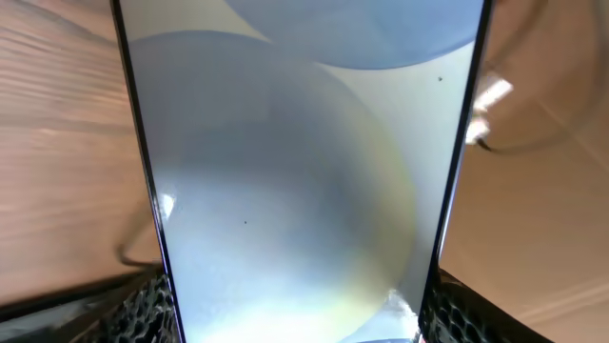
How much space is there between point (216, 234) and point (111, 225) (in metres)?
0.28

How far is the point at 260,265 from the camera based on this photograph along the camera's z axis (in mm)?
88

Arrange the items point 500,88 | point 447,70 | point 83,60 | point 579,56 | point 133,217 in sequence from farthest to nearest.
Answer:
1. point 579,56
2. point 500,88
3. point 133,217
4. point 83,60
5. point 447,70

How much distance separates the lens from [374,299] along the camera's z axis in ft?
0.30

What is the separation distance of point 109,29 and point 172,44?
0.372ft

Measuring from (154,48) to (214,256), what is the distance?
0.180 feet

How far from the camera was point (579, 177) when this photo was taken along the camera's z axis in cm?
70.8

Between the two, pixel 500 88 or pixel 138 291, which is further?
pixel 500 88

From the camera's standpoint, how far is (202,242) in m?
0.09

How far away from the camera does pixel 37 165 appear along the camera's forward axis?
196mm

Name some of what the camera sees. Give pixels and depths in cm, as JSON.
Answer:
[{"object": "phone", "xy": [295, 162], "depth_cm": 7.7}]

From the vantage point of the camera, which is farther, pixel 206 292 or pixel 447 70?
pixel 206 292

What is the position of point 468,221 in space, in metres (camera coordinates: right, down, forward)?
(0.456, 0.138, 0.860)

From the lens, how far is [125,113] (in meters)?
0.20

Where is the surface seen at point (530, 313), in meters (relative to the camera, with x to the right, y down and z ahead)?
(0.568, 0.358, 0.773)

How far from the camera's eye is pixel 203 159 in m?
0.08

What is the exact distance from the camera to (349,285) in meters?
0.09

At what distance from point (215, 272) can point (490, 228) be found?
0.91 metres
